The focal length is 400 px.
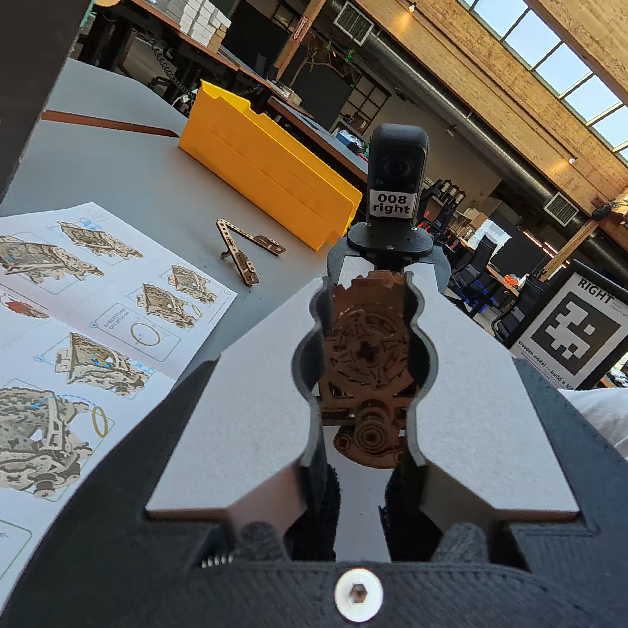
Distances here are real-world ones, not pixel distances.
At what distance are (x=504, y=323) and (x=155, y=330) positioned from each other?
12.703 ft

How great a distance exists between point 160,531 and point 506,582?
1.98 inches

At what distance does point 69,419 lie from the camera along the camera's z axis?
19.6 centimetres

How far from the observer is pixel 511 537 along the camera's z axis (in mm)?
57

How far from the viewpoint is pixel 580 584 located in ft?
0.162

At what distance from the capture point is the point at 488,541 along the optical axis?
6.1 centimetres

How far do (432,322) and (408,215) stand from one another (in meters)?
0.267

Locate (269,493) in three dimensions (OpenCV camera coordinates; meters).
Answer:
(-0.006, 0.030, 0.069)

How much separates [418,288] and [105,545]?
9.2cm

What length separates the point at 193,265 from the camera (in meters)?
0.400

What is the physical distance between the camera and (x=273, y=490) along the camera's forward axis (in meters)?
0.069

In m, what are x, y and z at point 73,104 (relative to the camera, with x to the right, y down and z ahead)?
(-0.278, -0.252, 0.533)

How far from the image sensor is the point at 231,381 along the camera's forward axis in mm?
92

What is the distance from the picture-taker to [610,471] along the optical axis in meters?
0.062

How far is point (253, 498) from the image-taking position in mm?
68

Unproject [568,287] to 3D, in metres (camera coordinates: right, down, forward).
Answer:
(0.641, -0.068, 0.916)
